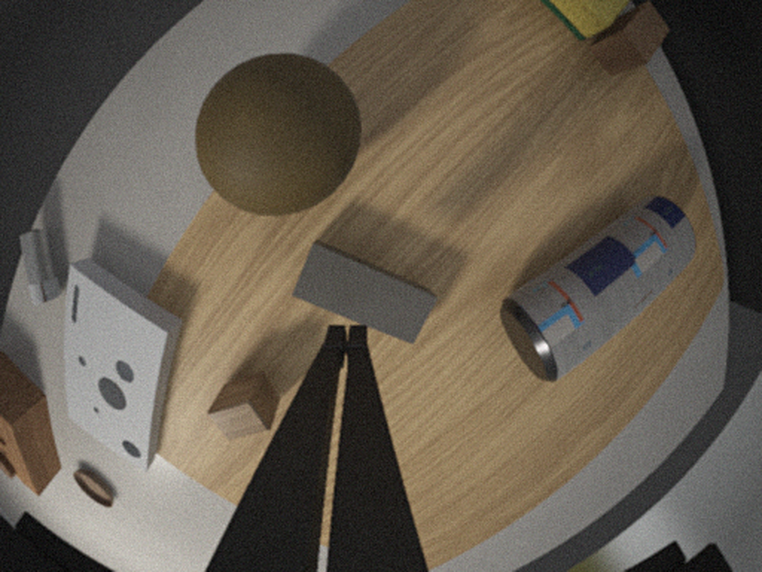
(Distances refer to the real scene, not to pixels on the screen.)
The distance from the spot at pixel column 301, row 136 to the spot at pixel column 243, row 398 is 13 cm.
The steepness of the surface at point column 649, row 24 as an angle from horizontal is 0°.
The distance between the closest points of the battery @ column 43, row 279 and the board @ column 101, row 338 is 2 cm.
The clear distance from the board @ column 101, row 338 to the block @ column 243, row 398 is 4 cm.
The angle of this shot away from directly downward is 16°.
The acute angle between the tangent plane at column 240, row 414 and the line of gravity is 89°.
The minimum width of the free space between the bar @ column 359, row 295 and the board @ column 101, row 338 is 8 cm.
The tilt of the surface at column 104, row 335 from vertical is 90°.
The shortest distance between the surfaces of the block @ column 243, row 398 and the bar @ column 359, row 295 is 6 cm.
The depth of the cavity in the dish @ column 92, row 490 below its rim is 1 cm.
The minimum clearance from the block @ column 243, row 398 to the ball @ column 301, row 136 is 9 cm.
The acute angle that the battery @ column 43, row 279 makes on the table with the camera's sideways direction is 87°.
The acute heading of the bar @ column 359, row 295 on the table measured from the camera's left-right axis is 25°.
